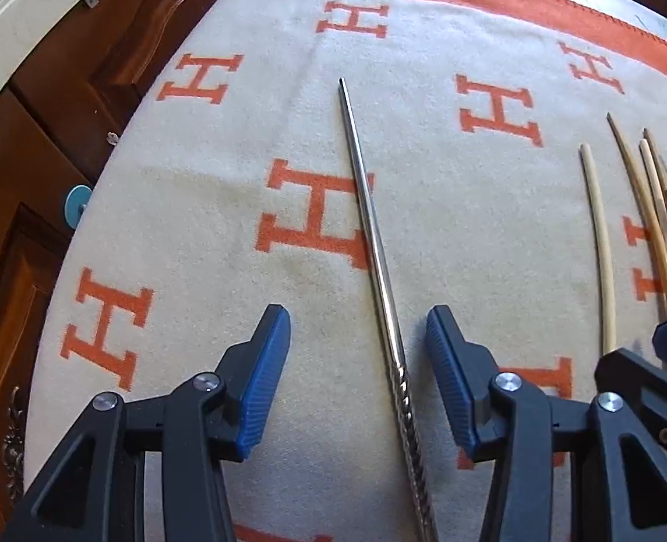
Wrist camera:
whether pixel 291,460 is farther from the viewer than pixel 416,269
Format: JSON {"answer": false}
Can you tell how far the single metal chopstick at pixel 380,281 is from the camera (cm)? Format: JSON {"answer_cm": 13.4}
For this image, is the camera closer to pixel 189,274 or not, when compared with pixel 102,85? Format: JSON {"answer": true}
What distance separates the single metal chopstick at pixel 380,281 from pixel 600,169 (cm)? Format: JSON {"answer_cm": 13.5}
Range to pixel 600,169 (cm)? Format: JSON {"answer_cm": 14.6}
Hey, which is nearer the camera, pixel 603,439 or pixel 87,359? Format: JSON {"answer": "pixel 603,439"}
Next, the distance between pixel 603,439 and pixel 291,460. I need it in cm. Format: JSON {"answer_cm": 9.9}
